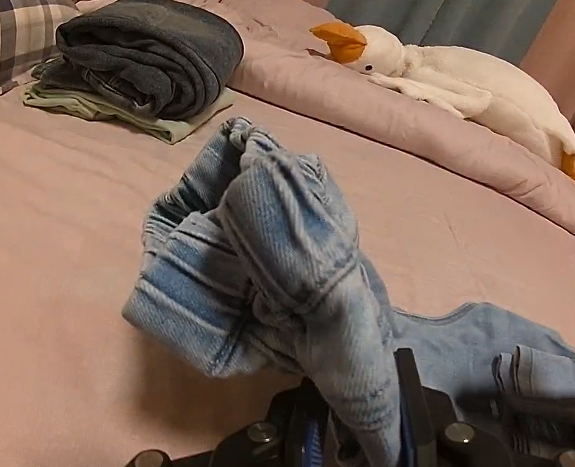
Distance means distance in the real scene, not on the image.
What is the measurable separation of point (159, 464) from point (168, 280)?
0.156ft

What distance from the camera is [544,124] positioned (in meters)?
0.668

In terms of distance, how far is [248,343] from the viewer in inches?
3.77

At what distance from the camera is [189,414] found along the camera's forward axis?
0.161 metres

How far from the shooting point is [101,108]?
1.144 ft

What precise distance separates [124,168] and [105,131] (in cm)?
7.6

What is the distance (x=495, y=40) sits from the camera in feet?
3.452

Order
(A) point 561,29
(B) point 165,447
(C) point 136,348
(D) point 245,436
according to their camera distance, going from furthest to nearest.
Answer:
(A) point 561,29, (C) point 136,348, (B) point 165,447, (D) point 245,436

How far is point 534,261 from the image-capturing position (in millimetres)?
424

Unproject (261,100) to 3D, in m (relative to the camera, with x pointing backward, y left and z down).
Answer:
(-0.541, 0.045, -0.199)

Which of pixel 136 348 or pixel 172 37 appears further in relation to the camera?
pixel 172 37

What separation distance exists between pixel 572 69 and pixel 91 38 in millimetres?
1532

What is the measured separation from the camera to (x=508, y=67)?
698 mm

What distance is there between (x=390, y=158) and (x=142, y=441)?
48.5cm

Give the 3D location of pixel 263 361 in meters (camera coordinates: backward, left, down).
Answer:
(-0.097, 0.007, 0.034)

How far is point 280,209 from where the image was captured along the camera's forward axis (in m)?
0.079

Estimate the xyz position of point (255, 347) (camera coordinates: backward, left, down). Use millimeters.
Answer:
(-96, 9, 30)

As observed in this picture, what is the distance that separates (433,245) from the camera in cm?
36.5

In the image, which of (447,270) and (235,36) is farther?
(235,36)

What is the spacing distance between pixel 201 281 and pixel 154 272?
0.046ft

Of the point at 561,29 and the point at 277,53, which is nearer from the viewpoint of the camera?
the point at 277,53

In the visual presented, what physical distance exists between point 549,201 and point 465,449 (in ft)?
2.225

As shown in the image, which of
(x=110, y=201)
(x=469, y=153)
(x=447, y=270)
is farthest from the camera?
(x=469, y=153)
